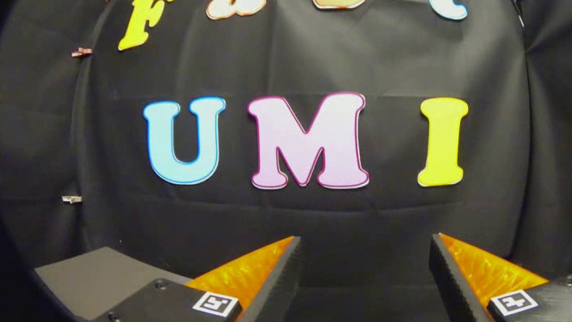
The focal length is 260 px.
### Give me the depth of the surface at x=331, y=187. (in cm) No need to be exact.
About 68 centimeters

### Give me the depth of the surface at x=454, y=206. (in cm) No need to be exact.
About 63 centimeters

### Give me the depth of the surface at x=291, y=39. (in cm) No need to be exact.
About 66 centimeters

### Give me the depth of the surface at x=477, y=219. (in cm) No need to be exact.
About 62 centimeters

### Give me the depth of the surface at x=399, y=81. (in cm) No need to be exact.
About 62 centimeters

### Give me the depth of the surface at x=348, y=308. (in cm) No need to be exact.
About 71 centimeters

